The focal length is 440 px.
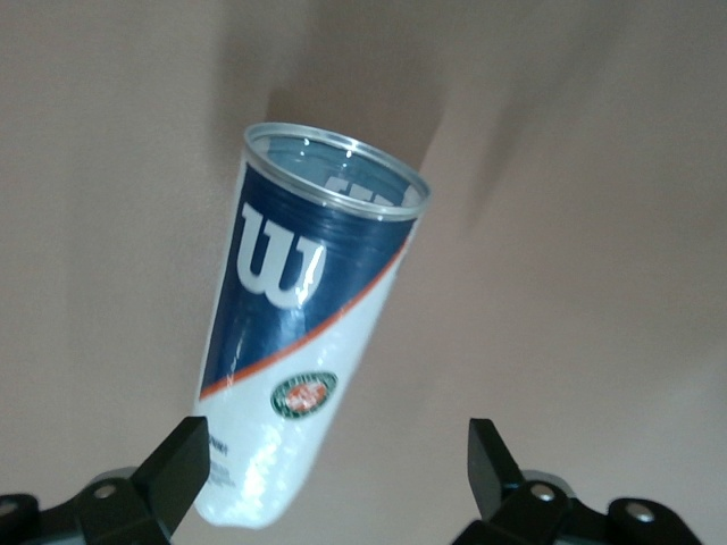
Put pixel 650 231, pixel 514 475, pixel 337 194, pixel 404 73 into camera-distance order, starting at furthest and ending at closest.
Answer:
pixel 650 231 → pixel 404 73 → pixel 337 194 → pixel 514 475

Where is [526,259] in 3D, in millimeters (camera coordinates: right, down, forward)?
(87, -10, 240)

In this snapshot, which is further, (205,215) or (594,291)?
(594,291)

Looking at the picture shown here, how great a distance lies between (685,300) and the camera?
0.263 metres

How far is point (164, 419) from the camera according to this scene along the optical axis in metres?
0.284

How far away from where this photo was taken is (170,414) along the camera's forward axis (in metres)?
0.282

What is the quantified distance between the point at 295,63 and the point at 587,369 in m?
0.254

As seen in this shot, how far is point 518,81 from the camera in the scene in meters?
0.191

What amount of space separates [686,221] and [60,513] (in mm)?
290

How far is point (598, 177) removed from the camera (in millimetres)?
217

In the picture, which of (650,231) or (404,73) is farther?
(650,231)

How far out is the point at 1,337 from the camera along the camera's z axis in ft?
0.793

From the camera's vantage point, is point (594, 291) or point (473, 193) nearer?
point (473, 193)

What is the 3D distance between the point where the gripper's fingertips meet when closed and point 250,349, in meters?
0.049

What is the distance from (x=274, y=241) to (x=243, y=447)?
0.105 metres

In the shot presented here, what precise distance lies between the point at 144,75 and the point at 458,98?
132mm

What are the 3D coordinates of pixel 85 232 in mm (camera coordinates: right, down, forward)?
(-137, -22, 213)

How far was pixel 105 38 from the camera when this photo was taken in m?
0.171

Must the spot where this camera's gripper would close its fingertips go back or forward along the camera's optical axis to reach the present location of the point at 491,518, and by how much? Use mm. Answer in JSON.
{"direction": "back", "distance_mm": 75}

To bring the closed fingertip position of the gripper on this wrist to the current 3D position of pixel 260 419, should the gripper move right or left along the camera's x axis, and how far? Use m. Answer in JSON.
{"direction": "left", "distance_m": 0.035}

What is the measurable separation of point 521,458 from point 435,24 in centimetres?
30.1

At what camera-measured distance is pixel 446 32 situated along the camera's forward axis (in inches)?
7.06

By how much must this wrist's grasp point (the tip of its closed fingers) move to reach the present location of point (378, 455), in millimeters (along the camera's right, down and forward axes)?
(19, 68, 155)

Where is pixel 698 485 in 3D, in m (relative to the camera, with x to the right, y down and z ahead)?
(0.282, 0.177, 0.372)

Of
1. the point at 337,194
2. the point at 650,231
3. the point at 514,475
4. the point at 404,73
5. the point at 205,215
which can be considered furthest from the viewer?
the point at 650,231

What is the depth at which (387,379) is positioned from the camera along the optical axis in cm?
28.0

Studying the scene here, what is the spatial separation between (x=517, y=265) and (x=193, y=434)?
0.181 metres
